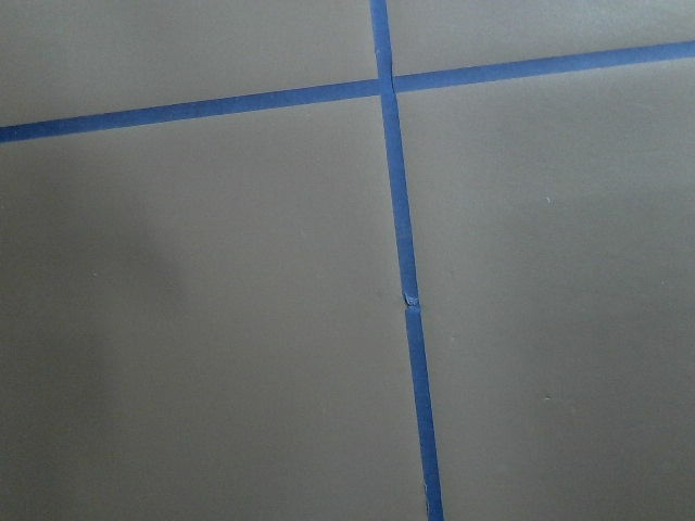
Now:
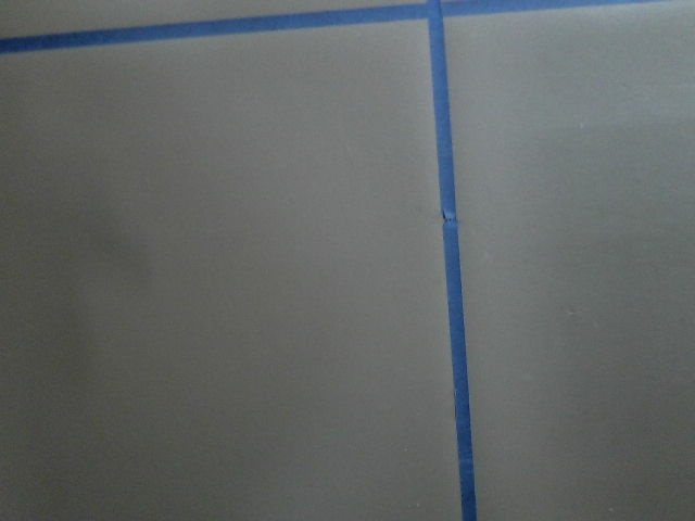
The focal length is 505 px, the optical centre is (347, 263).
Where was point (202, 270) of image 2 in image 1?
[155, 366]
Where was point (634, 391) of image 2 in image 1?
[619, 479]
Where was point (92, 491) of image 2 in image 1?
out of view
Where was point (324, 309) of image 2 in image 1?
[283, 403]
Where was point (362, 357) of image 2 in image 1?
[325, 452]
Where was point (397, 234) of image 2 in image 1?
[358, 322]
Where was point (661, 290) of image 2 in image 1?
[643, 371]
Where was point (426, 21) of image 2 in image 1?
[378, 97]
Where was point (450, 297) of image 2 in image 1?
[416, 386]
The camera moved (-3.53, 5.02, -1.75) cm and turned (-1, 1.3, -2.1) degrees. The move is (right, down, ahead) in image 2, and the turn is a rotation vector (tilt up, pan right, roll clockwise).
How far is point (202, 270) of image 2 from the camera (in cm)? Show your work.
Same point in image 1: (155, 366)
Lens distortion: small
With the camera's turn undone = (155, 366) rotated by (1, -1.3, 2.1) degrees = (139, 350)
Disparity in y = 350 - 270 = 80 px
Pixels from centre = 350 - 263 = 87 px
Depth = (focal length · move down - pixels from centre · move ahead) / disparity = (505 · 5.02 - 87 · (-1.75)) / 80 = (2535.1 - (-152.25)) / 80 = 2687.35 / 80 = 33.6 cm
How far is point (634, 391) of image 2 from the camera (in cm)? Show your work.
Same point in image 1: (619, 479)
Lens distortion: small
With the camera's turn undone = (619, 479) rotated by (1, -1.3, 2.1) degrees = (595, 476)
Disparity in y = 476 - 391 = 85 px
Pixels from centre = 476 - 263 = 213 px
Depth = (focal length · move down - pixels from centre · move ahead) / disparity = (505 · 5.02 - 213 · (-1.75)) / 85 = (2535.1 - (-372.75)) / 85 = 2907.85 / 85 = 34.2 cm
